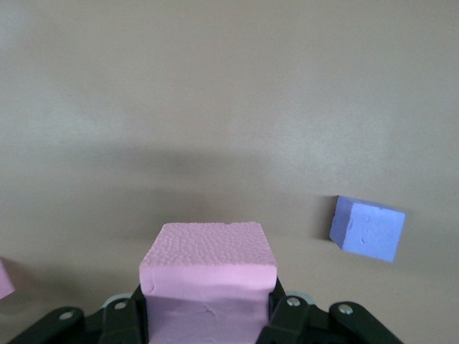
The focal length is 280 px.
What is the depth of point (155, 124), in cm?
38.2
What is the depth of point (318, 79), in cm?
36.1
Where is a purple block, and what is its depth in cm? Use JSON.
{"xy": [367, 226], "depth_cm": 31.5}
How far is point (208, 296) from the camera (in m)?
0.115
